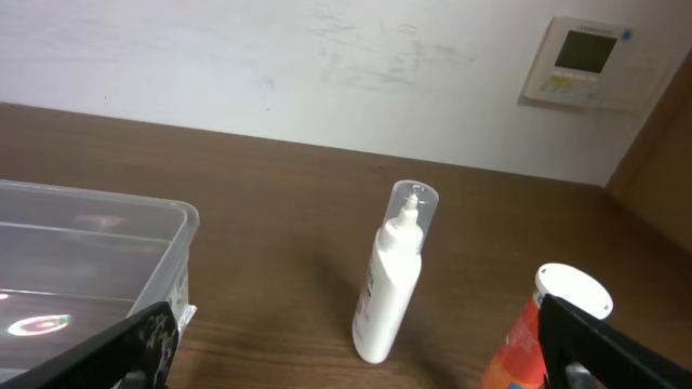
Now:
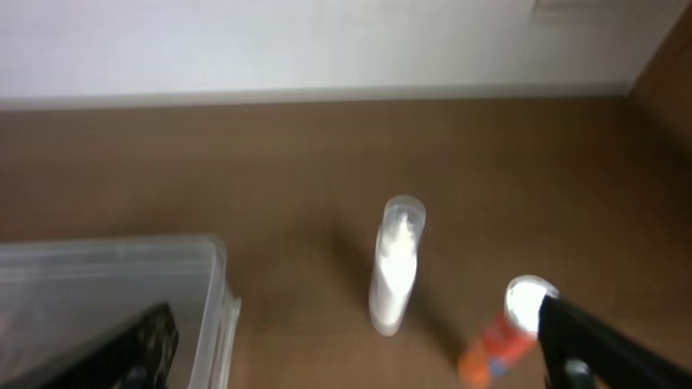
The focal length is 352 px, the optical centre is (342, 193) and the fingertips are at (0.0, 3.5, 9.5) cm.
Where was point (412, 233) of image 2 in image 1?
[421, 219]
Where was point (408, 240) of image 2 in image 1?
[415, 226]
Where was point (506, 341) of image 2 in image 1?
[535, 346]
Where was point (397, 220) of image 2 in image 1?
[405, 196]
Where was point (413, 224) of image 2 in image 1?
[423, 204]
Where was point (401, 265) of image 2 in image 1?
[406, 257]
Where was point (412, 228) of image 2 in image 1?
[421, 210]
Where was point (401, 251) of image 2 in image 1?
[407, 239]
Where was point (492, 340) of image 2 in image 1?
[513, 351]
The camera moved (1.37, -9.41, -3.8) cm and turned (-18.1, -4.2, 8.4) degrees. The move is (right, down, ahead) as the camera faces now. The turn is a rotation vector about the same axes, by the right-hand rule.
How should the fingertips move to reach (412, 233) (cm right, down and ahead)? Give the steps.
Match in image 1: (421, 219)
Lens distortion: small
With the camera's turn undone = (421, 219) rotated by (18.1, 4.2, -8.4) degrees = (446, 91)
Parallax in y = 91 - 233 = -142 px
Pixels from centre = 91 - 193 = -102 px
Depth = (focal length · move down - pixels from centre · move ahead) / parallax = (352 · (-9.41) - (-102) · (-3.8)) / (-142) = (-3312.32 - 387.6) / (-142) = -3699.92 / (-142) = 26.1 cm
Right of the camera = (x - centre x) · depth / focal length = (412 - 342) · 26.1 / 352 = 5.2 cm
Down from the camera = (y - centre y) · depth / focal length = (233 - 193) · 26.1 / 352 = 3.0 cm
Offset = (right, down, depth) - fingertips = (5.2, 3.0, 26.1) - (0.0, 3.5, 9.5) = (5.2, -0.5, 16.6) cm
Between the fingers? no
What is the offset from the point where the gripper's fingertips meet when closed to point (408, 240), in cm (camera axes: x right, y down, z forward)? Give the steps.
Match in image 1: (415, 226)
Lens distortion: small
With the camera's turn undone = (415, 226) rotated by (18.1, 4.2, -8.4) degrees = (441, 100)
Parallax in y = 100 - 240 = -140 px
Pixels from centre = 100 - 193 = -93 px
Depth = (focal length · move down - pixels from centre · move ahead) / parallax = (352 · (-9.41) - (-93) · (-3.8)) / (-140) = (-3312.32 - 353.4) / (-140) = -3665.72 / (-140) = 26.2 cm
Right of the camera = (x - centre x) · depth / focal length = (408 - 342) · 26.2 / 352 = 4.9 cm
Down from the camera = (y - centre y) · depth / focal length = (240 - 193) · 26.2 / 352 = 3.5 cm
Offset = (right, down, depth) - fingertips = (4.9, 3.5, 26.2) - (0.0, 3.5, 9.5) = (4.9, 0.0, 16.7) cm
Between the fingers? no
